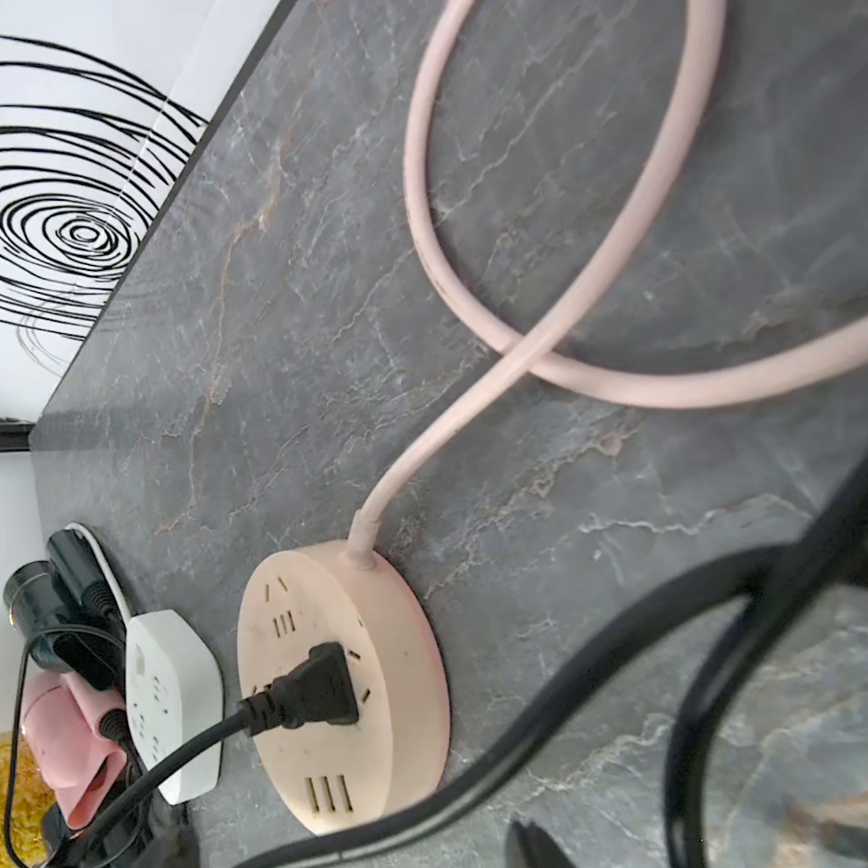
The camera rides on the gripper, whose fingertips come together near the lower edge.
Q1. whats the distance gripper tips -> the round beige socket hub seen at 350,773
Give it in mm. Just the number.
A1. 127

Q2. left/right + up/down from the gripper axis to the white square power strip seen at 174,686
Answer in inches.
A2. left: 4.2, down: 5.8

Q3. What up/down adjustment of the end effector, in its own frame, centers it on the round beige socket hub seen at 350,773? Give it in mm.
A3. down: 87

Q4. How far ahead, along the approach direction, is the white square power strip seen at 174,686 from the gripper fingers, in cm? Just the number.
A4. 20.6

